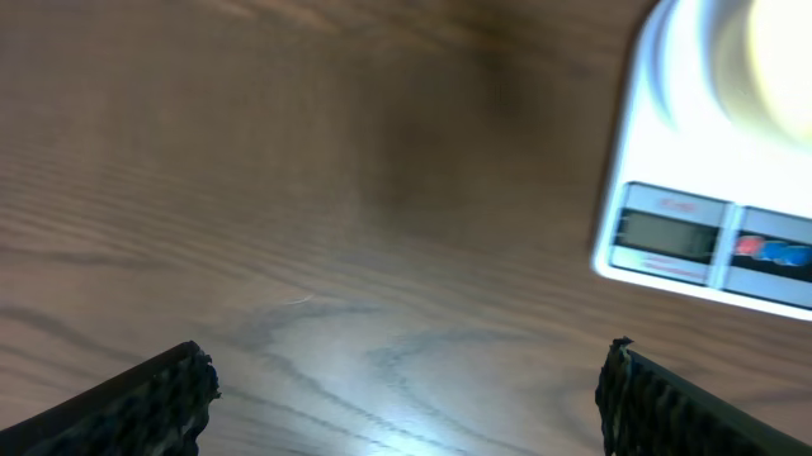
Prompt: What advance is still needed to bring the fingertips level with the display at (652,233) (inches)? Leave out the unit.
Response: 6.2

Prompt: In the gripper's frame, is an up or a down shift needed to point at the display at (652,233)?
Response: down

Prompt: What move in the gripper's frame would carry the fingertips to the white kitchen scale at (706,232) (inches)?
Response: right by 7.3, down by 1.6 and forward by 6.2

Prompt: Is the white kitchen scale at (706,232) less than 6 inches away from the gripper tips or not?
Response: Nope

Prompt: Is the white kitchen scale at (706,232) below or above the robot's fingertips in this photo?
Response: Above

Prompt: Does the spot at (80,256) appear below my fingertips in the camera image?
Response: Nope

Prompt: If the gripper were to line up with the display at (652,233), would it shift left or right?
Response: right

